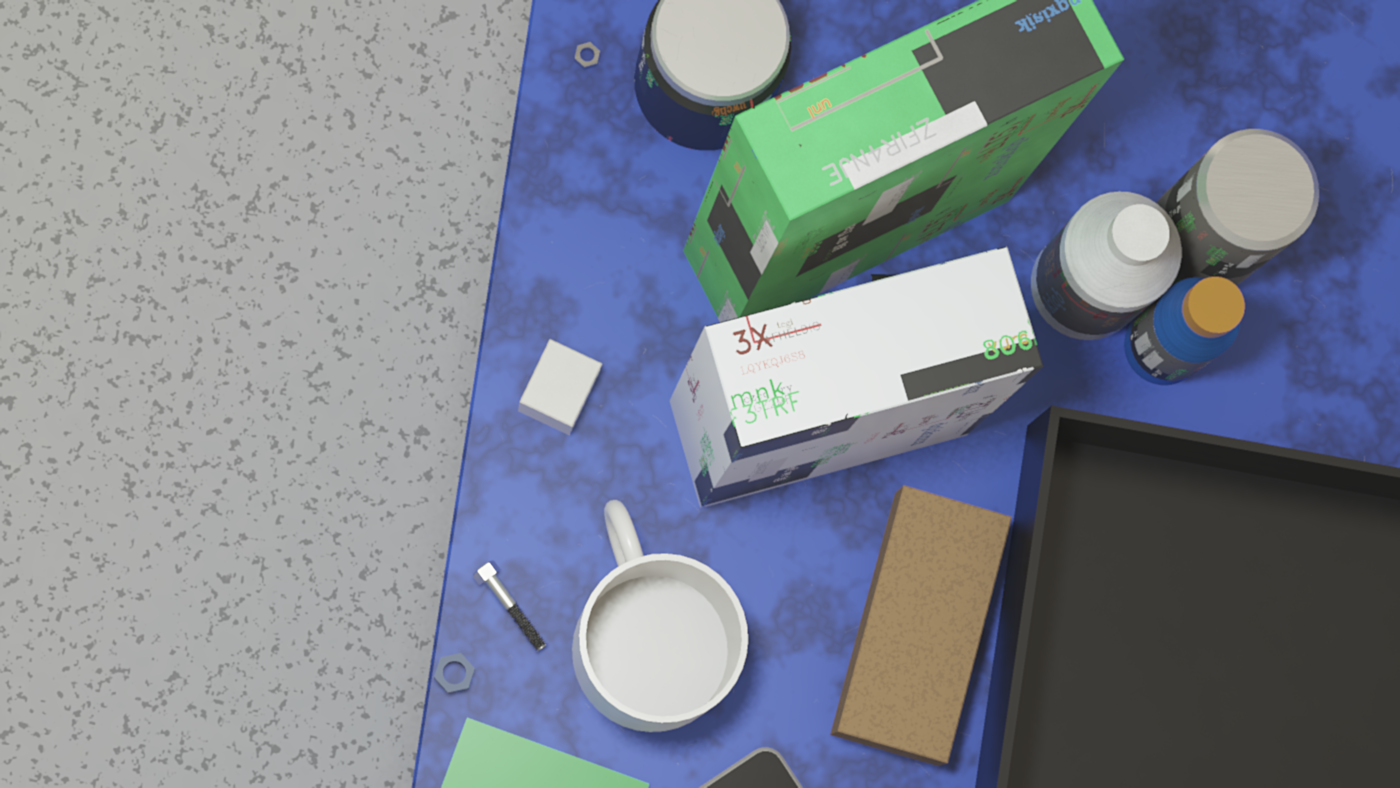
<question>What's the as-the-crow-flies distance from the surface at (434, 211) to the block near (559, 387)? Report lengths in m. Leave out the unit.</question>
<answer>0.70</answer>
<question>How far is the bottle near (1106, 265) located from the surface at (918, 161)? Report lengths in m. Leave out the unit.</question>
<answer>0.21</answer>
<question>For this image, determine the depth of the nut near (447, 661). Report lengths in m. Leave out the unit.</question>
<answer>1.60</answer>
<question>Between the nut near (447, 661) and the box near (921, 626), what's the distance? Report lengths in m. Leave out the unit.</question>
<answer>0.26</answer>
<question>Which of the surface at (154, 35) or the block near (559, 387) is the shorter distance from the camera?</question>
<answer>block near (559, 387)</answer>
